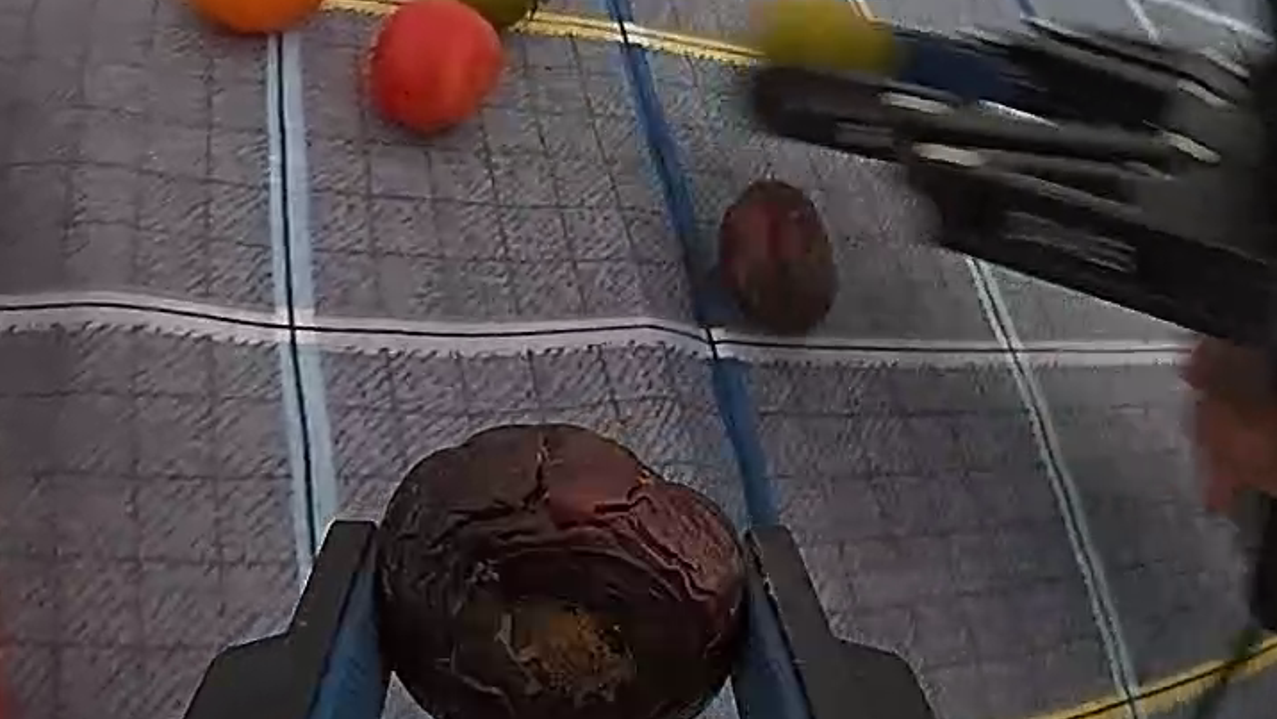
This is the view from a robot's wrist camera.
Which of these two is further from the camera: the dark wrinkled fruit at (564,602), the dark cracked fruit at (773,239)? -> the dark cracked fruit
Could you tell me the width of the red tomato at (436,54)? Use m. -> roughly 0.031 m
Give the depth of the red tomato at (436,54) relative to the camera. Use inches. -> roughly 10.5 in
